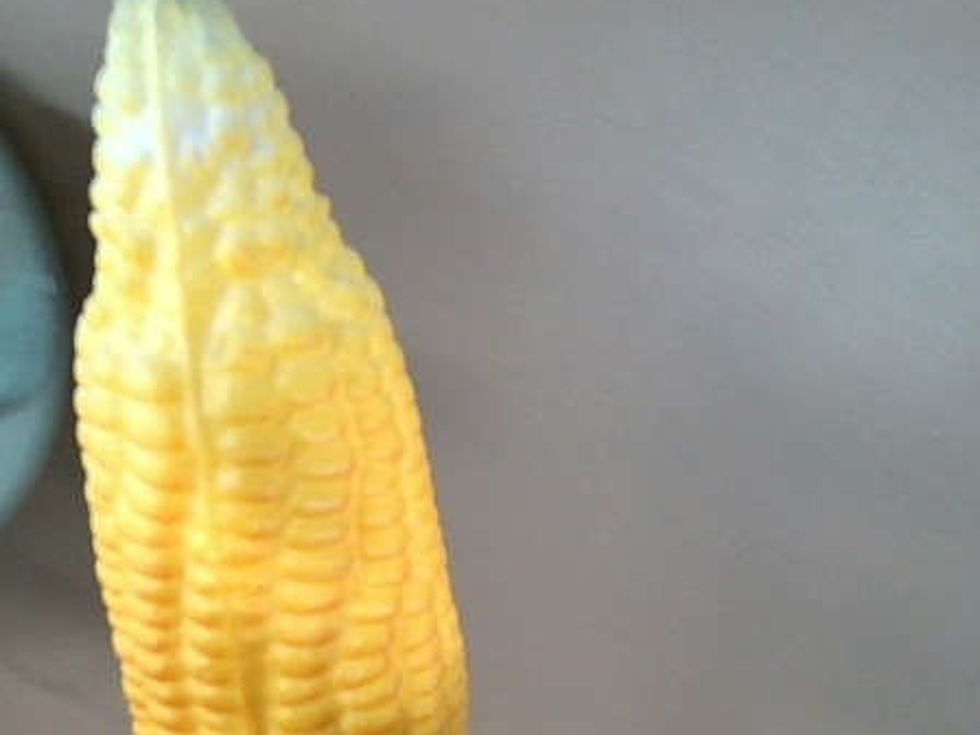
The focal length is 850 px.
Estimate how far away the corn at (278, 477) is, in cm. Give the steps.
Physical span ≈ 4.0 cm
Edge pixels: (91, 513), (422, 451)
Span in the image = sqrt((422 - 91)^2 + (513 - 451)^2) = 337 px
Depth = focal length * physical span / span in the image = 850 * 4.0 / 337 = 10.1 cm
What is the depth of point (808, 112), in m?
0.284
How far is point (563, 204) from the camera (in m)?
0.305
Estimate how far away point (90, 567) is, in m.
0.390
